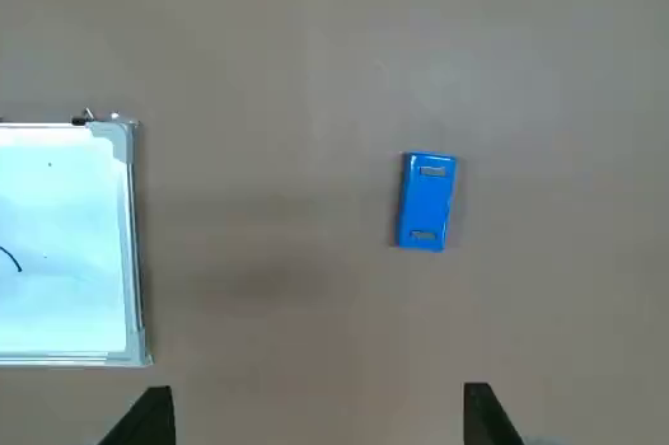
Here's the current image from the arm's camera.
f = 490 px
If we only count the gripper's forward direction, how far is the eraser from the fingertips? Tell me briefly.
399 millimetres from the fingertips.
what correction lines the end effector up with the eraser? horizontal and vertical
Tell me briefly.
Slide 93 millimetres right and 22 millimetres up.
